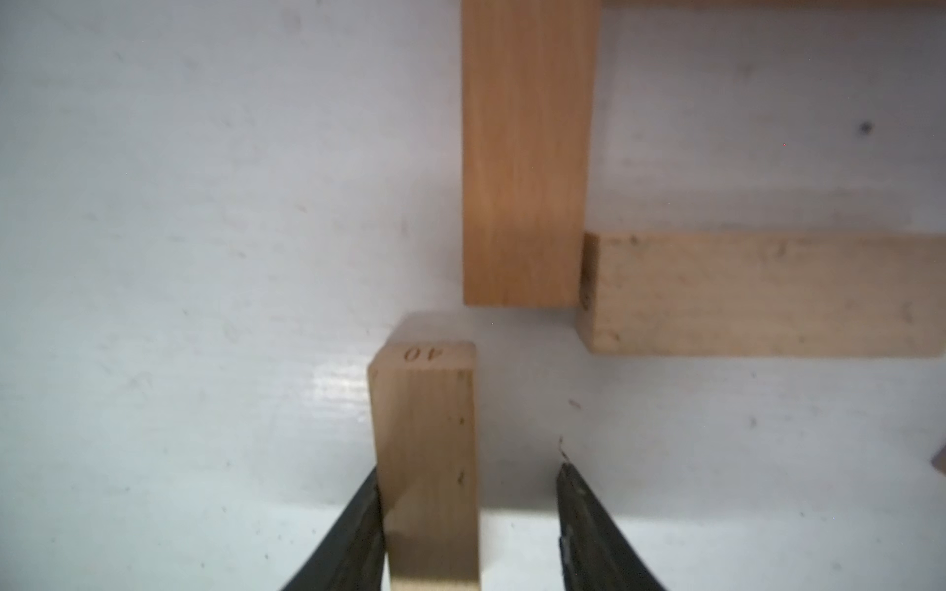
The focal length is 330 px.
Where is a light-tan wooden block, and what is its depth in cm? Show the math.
Pixel: (678, 294)
Edges: (761, 233), (761, 355)
Apparent size = 355 - 233 = 122 px
Actual size: about 2.4 cm
Distance from the camera = focal length * actual size / apparent size = 330 * 2.4 / 122 = 6.5 cm
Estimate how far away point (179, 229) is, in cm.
8.0
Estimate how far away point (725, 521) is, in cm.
10.0
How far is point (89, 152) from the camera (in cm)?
7.7
